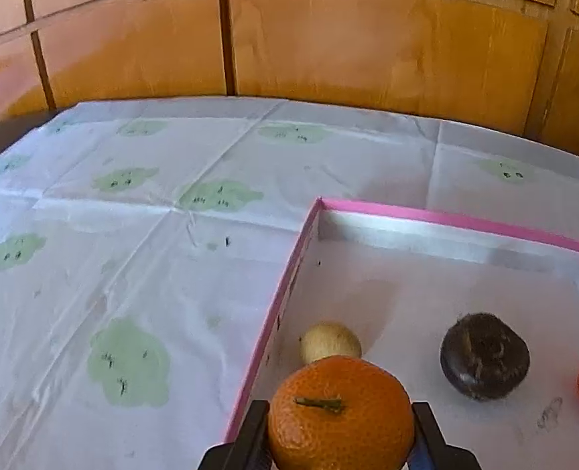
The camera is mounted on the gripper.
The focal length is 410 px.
**Question:** Give the depth of the spot at column 110, row 14 relative to the camera.
Options: 270 millimetres | 143 millimetres | 510 millimetres | 964 millimetres
**Answer:** 510 millimetres

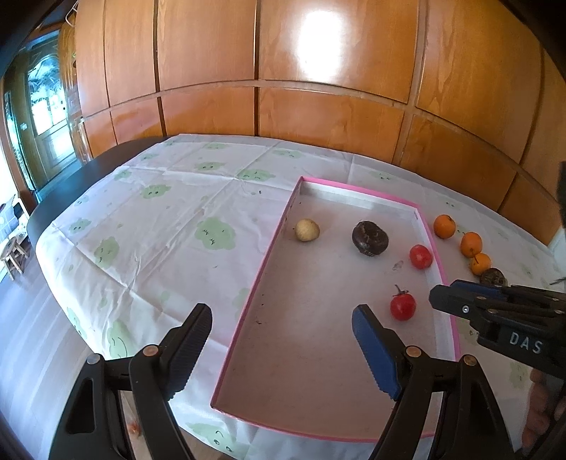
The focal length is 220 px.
**Question:** Give the depth of the wooden panel wall at column 318, row 105 relative to the camera.
Options: 452 millimetres | 54 millimetres | 110 millimetres | 223 millimetres
**Answer:** 452 millimetres

